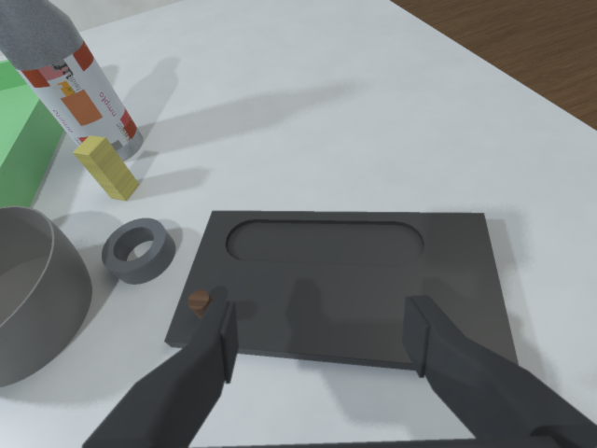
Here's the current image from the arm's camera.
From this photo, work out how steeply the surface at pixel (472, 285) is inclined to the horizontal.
roughly 0°
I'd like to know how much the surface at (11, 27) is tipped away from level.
roughly 64°
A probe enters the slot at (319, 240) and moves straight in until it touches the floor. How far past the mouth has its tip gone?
roughly 0.004 metres
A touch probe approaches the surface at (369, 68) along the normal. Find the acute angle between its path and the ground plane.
roughly 90°
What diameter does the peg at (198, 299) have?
roughly 0.013 metres
